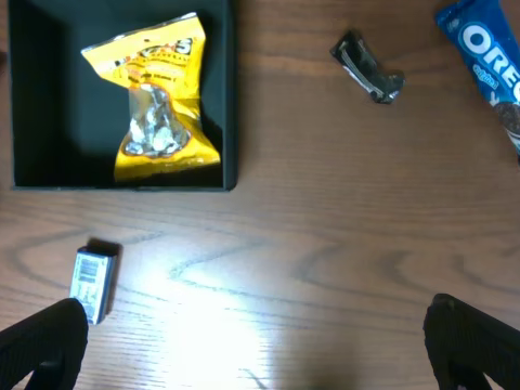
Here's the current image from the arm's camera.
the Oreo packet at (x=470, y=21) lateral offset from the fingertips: right: 8.2 inches
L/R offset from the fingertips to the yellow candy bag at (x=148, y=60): left: 3.9 inches
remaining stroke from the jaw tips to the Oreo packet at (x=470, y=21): 11.9 inches
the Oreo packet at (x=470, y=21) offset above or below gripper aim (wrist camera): up: 3.3 inches
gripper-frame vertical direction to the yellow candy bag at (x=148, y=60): up
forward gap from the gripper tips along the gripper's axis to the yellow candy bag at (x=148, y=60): 11.1 inches
